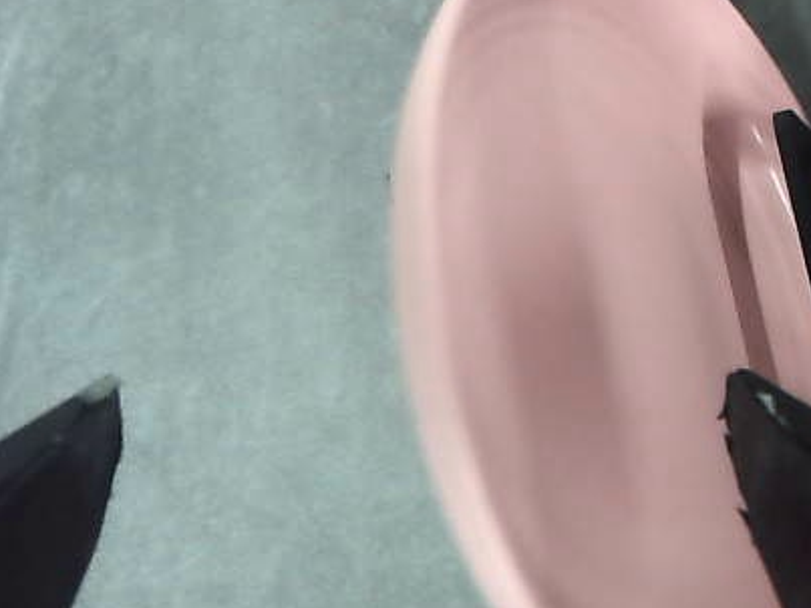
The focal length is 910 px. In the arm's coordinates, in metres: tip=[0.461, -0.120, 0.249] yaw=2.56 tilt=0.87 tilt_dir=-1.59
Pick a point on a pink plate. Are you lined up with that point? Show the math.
Pink plate: at (610, 347)
Going straight down, the gripper lands at: (709, 455)
Offset right in the image ≈ -0.015 m
Offset up in the image ≈ 0.025 m
Image right, in the arm's axes = (cos(yaw), sin(yaw)) = (cos(2.56), sin(2.56)) = (-0.836, 0.549)
Image up, in the arm's axes = (-sin(yaw), cos(yaw)) = (-0.549, -0.836)
Move = offset right · image right + offset up · image up = -0.015 · (-0.836, 0.549) + 0.025 · (-0.549, -0.836) = (-0.001, -0.029) m
New position = tip + move = (0.461, -0.120) + (-0.001, -0.029) = (0.460, -0.149) m
Length of the move = √((-0.001)² + (-0.029)²) = 0.029 m
Lined up (within 0.02 m)? 0.029 ≥ 0.02, so no
